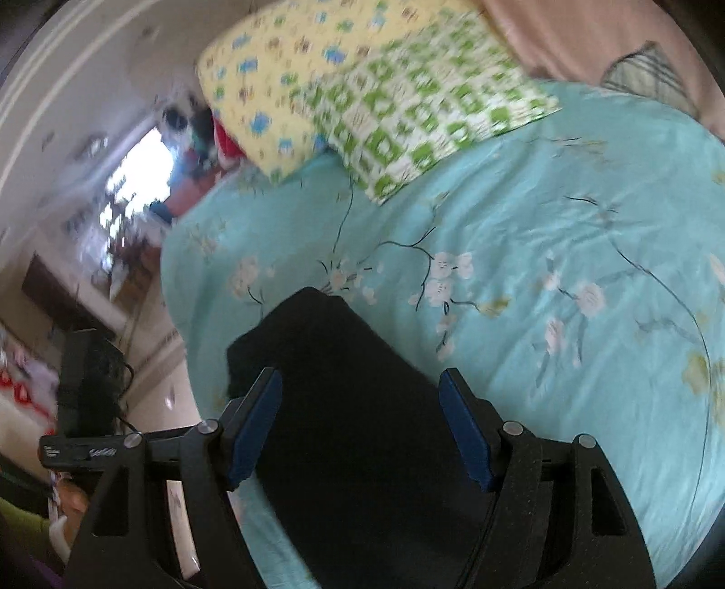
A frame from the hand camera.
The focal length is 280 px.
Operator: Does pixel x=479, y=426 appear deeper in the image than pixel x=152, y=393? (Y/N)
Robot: N
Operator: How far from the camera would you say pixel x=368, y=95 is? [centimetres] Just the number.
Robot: 29.7
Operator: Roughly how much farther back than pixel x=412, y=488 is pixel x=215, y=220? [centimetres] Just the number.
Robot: 29.0
